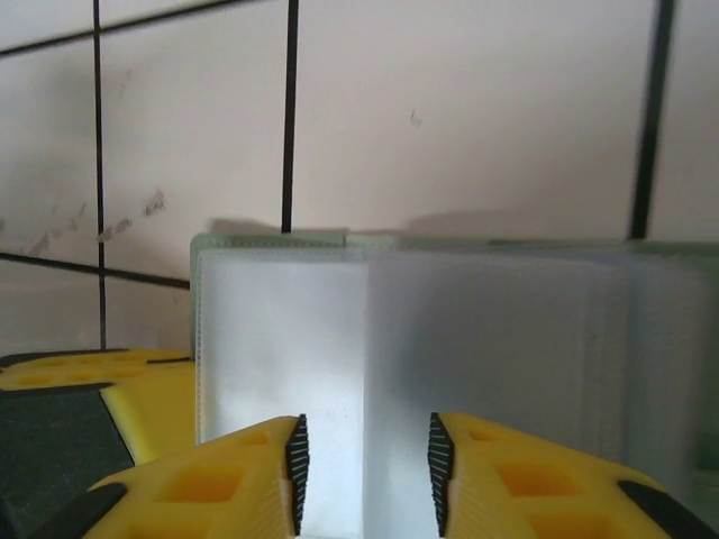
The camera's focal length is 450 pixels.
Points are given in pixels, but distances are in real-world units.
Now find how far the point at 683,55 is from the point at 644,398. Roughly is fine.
8 centimeters
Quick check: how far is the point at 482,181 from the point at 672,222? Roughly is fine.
4 centimeters
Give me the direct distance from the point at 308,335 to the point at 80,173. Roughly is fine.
14 centimeters
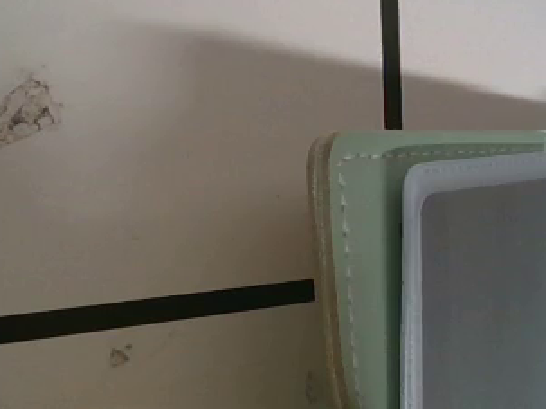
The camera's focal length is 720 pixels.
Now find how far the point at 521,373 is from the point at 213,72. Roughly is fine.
7 centimeters
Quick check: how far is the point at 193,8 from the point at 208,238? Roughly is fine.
4 centimeters
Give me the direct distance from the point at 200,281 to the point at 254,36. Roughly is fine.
4 centimeters
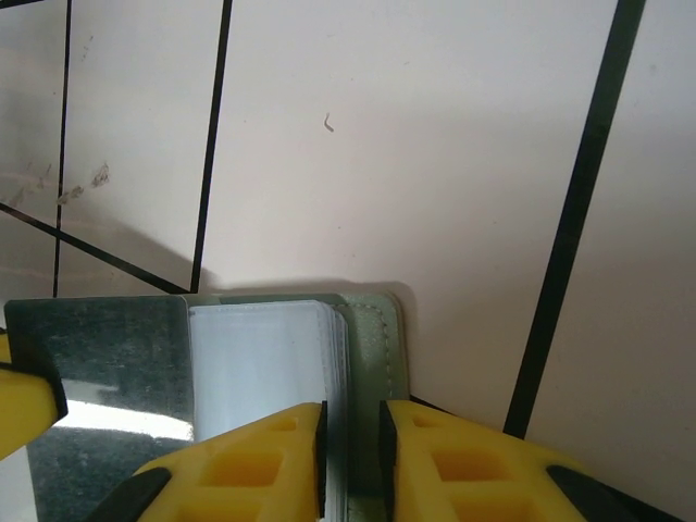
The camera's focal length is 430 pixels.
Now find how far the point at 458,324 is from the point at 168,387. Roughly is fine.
9 centimeters
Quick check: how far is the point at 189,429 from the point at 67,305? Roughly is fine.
5 centimeters
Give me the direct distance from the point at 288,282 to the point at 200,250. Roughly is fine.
4 centimeters
